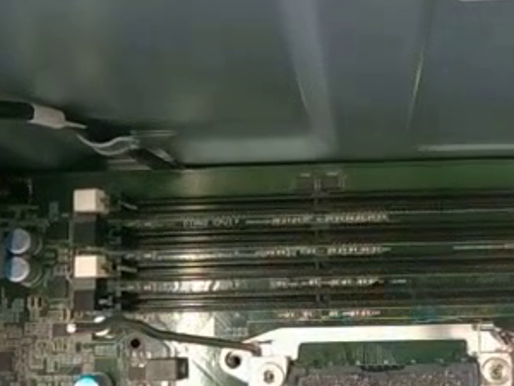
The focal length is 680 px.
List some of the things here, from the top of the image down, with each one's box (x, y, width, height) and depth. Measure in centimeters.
- cylindrical capacitor: [5, 226, 36, 30]; 21.4 cm
- cylindrical capacitor: [3, 256, 40, 30]; 21.3 cm
- black cable: [74, 316, 186, 39]; 21.5 cm

